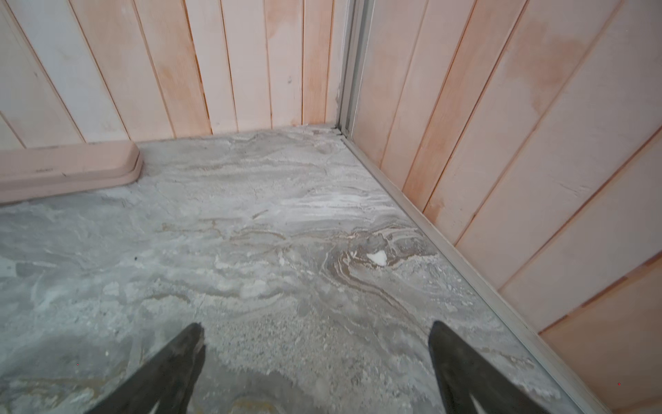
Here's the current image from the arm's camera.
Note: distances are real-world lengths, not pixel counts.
Between point x=447, y=176 and point x=304, y=380, how far is it? A rough figure will do.
=> distance from point x=304, y=380 to point x=447, y=176 is roughly 28 cm
Please estimate how far point x=136, y=358 lies from point x=222, y=62. A rough figure will do.
=> Between point x=136, y=358 and point x=222, y=62, the distance is 40 cm.
Please tell me the depth of point x=136, y=358 as seen from the camera. A rough figure will do.
=> The depth at point x=136, y=358 is 17 cm.
How far is it from point x=291, y=252 over to point x=586, y=135? A rough figure will do.
=> The distance from point x=291, y=252 to point x=586, y=135 is 27 cm.
Who's closer to the camera, point x=304, y=380 or point x=291, y=252?
=> In this photo, of point x=304, y=380 and point x=291, y=252, the one closer to the camera is point x=304, y=380.
